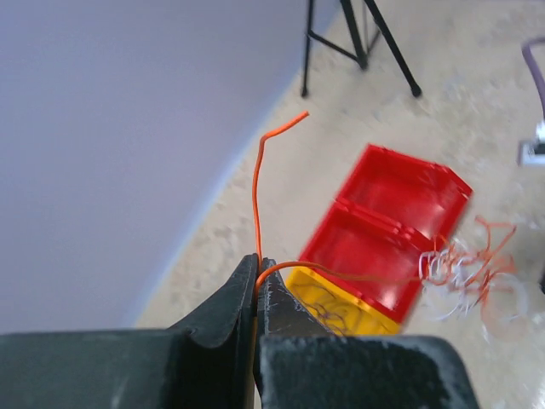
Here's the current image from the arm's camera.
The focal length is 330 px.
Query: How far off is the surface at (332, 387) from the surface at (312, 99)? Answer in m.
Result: ~0.808 m
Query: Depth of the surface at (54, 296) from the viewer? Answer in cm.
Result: ~63.7 cm
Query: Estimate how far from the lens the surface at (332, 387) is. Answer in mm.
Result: ~30 mm
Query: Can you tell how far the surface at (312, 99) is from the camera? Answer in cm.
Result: ~78.7 cm
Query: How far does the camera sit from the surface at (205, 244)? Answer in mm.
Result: ~752 mm
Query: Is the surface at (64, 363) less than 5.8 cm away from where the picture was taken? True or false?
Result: true
